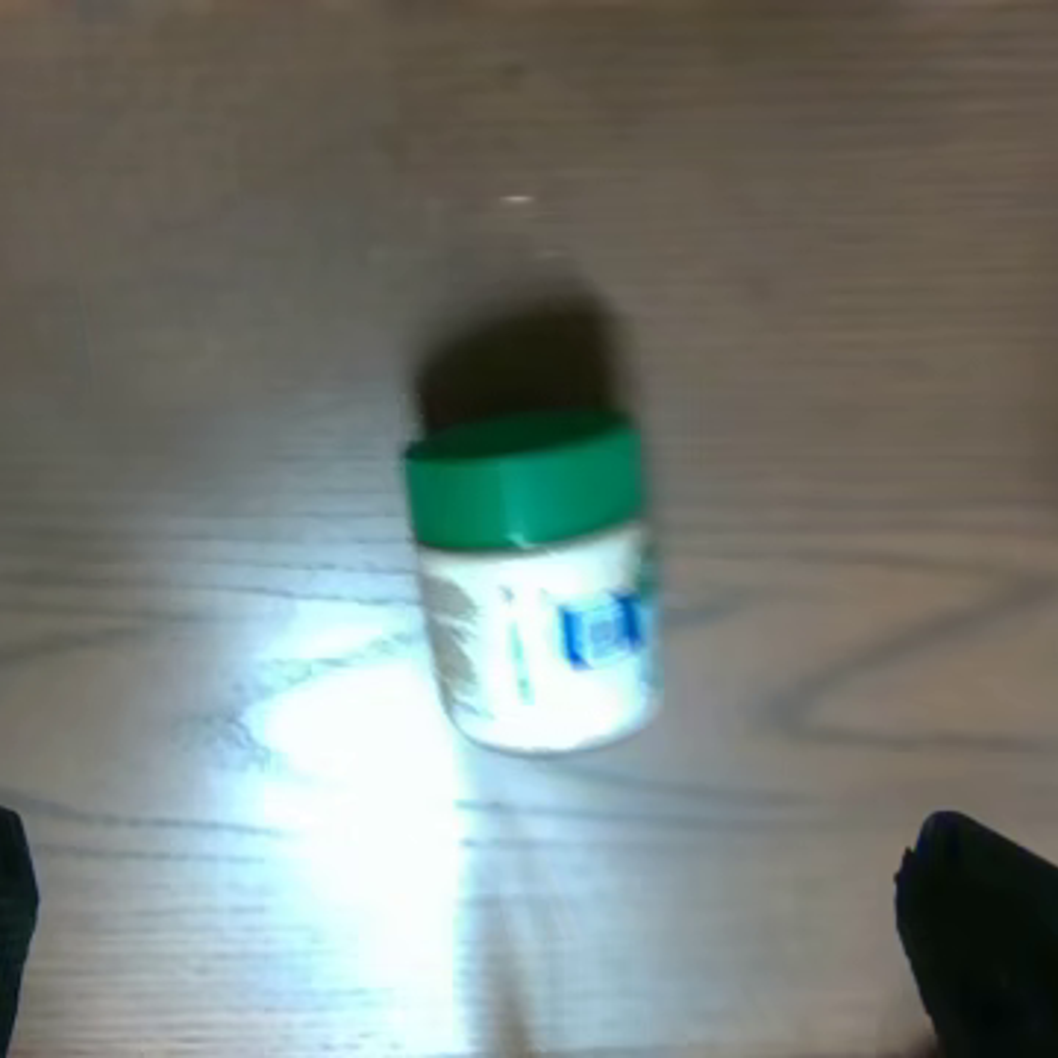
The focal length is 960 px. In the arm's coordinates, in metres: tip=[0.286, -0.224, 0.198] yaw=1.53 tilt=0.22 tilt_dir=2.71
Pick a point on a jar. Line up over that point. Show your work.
Jar: pixel (533, 603)
Spot straight below the gripper: (405, 500)
Error right in the image ≈ 0.031 m
Error up in the image ≈ -0.022 m
Image right, in the arm's axes = (cos(yaw), sin(yaw)) = (cos(1.53), sin(1.53)) = (0.041, 0.999)
Image up, in the arm's axes = (-sin(yaw), cos(yaw)) = (-0.999, 0.041)
Move = error right × image right + error up × image up = 0.031 × (0.041, 0.999) + (-0.022) × (-0.999, 0.041) = (0.023, 0.030) m
Target = tip + move = (0.286, -0.224) + (0.023, 0.030) = (0.309, -0.194) m
Length of the move = √(0.023² + 0.030²) = 0.038 m
Lined up before moving (within 0.02 m)? 0.038 ≥ 0.02, so no
